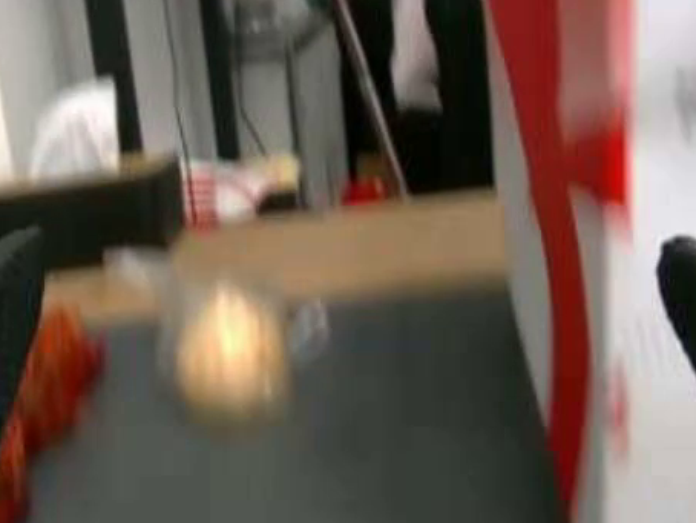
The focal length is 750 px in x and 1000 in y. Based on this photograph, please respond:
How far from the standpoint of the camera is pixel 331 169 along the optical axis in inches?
102.87

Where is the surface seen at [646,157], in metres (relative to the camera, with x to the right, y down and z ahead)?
(0.098, -0.026, 0.255)

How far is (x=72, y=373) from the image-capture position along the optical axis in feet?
1.743

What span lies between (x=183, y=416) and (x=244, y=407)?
0.145 ft

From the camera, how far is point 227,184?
1370mm

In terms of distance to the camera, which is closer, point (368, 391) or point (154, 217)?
point (368, 391)

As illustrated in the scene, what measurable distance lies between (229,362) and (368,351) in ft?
0.355

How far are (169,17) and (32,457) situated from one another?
883mm

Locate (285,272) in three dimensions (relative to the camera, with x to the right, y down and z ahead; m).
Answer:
(-0.060, 0.007, 0.701)

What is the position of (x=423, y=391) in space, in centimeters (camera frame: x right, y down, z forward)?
(4.7, 6.1, 48.0)

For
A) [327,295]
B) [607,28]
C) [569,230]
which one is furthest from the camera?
[327,295]

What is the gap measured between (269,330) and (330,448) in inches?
3.52

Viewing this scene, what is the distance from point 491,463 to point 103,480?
0.742 feet

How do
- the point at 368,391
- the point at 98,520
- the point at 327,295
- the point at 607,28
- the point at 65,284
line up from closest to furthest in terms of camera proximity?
the point at 607,28 < the point at 98,520 < the point at 368,391 < the point at 327,295 < the point at 65,284

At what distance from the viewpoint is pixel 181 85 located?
4.249 ft

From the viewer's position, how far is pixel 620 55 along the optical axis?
24.9cm

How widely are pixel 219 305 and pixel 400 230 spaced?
30.4cm

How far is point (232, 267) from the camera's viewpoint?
72.9 centimetres

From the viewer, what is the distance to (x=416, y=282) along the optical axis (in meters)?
0.635

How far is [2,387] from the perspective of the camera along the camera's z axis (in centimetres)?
10.1

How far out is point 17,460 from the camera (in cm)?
43.7

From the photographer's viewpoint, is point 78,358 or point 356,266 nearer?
point 78,358

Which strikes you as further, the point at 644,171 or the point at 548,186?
the point at 548,186
